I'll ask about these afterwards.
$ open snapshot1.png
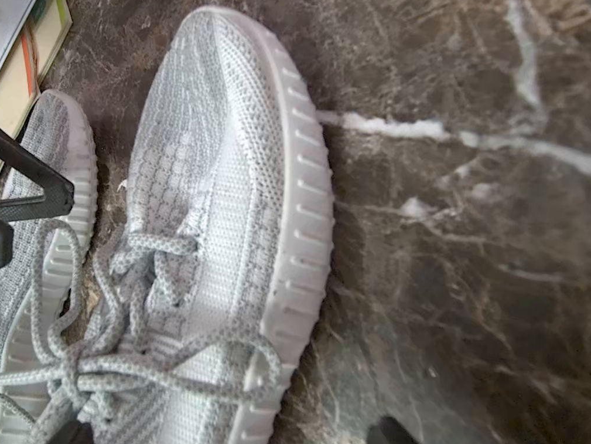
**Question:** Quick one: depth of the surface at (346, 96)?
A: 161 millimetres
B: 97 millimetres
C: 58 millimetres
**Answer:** A: 161 millimetres

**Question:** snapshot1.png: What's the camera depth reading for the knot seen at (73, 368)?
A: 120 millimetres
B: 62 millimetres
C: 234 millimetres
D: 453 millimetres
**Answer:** A: 120 millimetres

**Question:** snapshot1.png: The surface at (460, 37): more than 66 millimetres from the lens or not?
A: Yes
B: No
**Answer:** A: Yes

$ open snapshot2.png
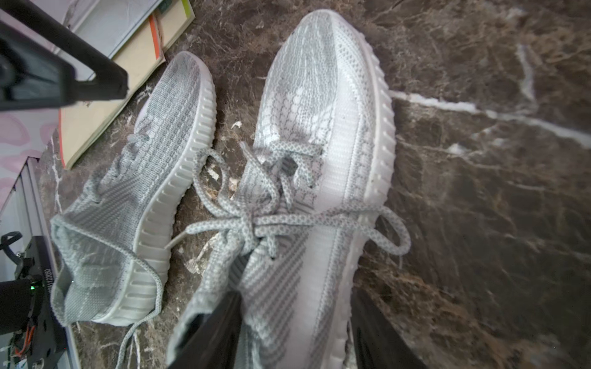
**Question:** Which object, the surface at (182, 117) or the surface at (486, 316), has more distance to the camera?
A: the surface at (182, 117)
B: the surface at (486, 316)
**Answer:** A: the surface at (182, 117)

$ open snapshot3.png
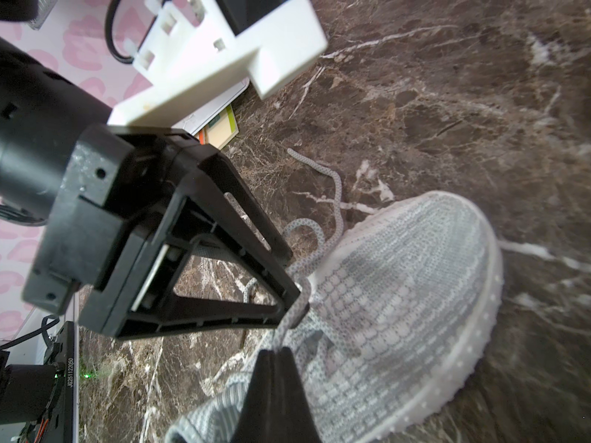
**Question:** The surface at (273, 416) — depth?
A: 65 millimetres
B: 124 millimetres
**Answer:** A: 65 millimetres

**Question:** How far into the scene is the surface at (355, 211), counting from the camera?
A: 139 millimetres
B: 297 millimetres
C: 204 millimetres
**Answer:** C: 204 millimetres

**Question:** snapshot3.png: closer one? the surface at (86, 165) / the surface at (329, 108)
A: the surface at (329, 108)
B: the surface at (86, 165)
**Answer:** B: the surface at (86, 165)

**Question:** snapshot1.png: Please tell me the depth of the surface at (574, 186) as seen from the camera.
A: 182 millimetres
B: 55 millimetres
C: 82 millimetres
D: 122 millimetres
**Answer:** D: 122 millimetres

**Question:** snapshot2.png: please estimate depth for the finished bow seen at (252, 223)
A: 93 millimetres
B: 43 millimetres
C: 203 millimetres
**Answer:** A: 93 millimetres

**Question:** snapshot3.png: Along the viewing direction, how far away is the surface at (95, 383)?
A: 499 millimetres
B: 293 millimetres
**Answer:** B: 293 millimetres

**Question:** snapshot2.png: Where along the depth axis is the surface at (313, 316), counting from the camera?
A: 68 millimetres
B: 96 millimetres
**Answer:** B: 96 millimetres

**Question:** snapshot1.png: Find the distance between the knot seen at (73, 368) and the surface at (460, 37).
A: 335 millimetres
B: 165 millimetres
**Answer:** B: 165 millimetres

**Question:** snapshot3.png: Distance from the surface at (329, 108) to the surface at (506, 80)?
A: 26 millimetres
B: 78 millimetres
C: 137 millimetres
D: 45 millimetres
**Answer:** C: 137 millimetres

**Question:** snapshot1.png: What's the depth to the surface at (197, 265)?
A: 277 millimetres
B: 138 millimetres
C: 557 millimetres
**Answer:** B: 138 millimetres

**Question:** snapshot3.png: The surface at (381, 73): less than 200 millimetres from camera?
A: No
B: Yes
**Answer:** A: No

